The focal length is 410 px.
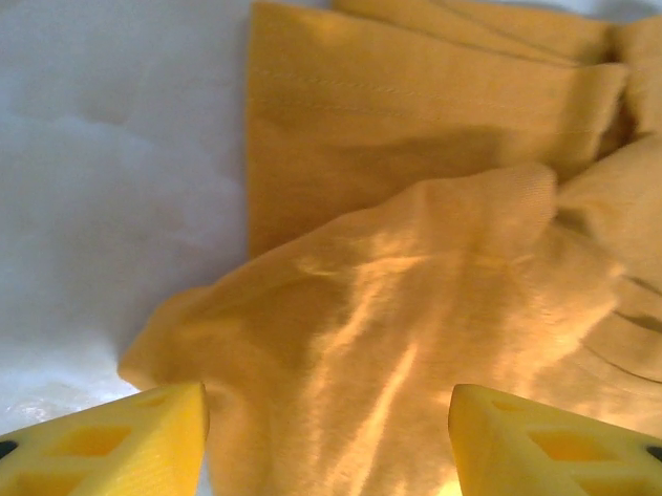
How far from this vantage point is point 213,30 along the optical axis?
0.338 ft

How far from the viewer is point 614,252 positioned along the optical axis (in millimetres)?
135

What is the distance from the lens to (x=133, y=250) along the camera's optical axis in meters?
0.106

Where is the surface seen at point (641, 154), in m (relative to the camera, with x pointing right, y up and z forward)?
(0.101, 0.030, 0.134)

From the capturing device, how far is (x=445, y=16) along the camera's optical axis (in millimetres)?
122

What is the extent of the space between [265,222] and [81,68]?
5.6cm

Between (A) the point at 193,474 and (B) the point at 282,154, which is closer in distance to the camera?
(A) the point at 193,474

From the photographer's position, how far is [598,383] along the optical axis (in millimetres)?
137

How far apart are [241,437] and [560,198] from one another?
117 mm

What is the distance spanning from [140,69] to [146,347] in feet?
0.222

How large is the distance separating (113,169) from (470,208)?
0.305 ft

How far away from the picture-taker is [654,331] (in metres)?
0.141

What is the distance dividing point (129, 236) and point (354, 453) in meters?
0.080

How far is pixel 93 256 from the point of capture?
103 millimetres

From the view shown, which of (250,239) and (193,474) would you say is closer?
(193,474)

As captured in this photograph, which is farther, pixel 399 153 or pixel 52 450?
pixel 399 153

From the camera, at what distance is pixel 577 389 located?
13.4cm

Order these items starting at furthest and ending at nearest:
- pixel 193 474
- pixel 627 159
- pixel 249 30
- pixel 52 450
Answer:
pixel 627 159 → pixel 249 30 → pixel 193 474 → pixel 52 450

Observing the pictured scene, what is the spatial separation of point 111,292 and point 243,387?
43mm

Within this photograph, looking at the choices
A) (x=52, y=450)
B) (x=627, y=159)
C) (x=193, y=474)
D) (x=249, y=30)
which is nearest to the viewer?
(x=52, y=450)

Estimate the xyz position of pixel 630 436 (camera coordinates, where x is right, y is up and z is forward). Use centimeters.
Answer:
(4.9, -3.1, 6.8)

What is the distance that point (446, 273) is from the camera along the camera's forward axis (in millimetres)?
115

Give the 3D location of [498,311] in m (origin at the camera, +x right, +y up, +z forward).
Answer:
(0.047, -0.018, 0.116)
